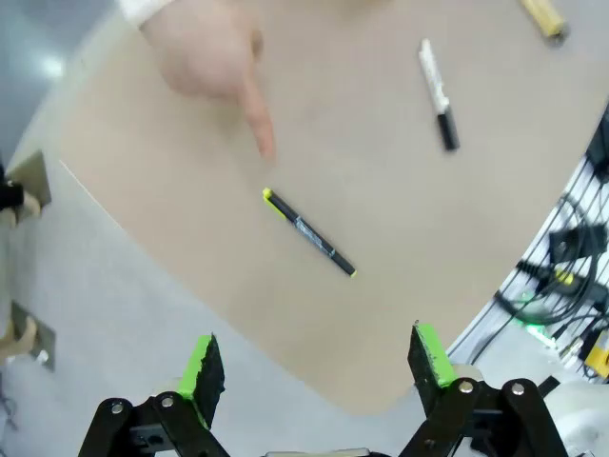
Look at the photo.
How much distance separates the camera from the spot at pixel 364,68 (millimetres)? Around 361 millimetres.
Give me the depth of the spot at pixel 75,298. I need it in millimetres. 1333 millimetres or so.
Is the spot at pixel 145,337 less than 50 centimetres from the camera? Nope
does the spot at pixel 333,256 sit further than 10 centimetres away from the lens Yep
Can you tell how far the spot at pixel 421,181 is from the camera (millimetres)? Estimated at 364 millimetres.
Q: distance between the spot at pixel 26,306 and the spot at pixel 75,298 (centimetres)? approx 42.5 centimetres
